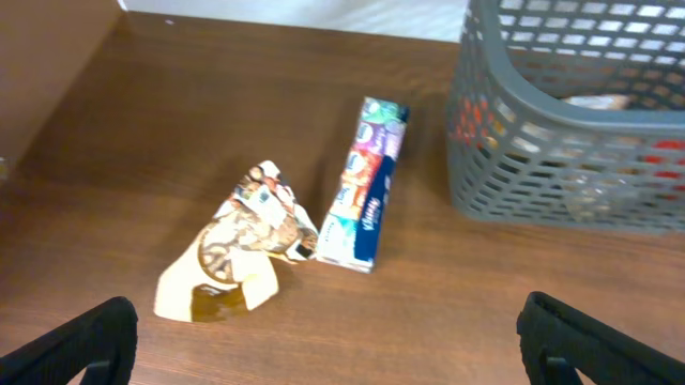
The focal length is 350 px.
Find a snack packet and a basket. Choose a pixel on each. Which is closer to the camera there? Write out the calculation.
Snack packet: pixel (350, 230), depth ≈ 44.0 cm
Basket: pixel (560, 164), depth ≈ 35.1 cm
Depths: 35.1 < 44.0
Closer: basket
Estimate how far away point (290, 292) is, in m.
0.461
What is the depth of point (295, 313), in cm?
44.8
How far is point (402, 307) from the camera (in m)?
0.454
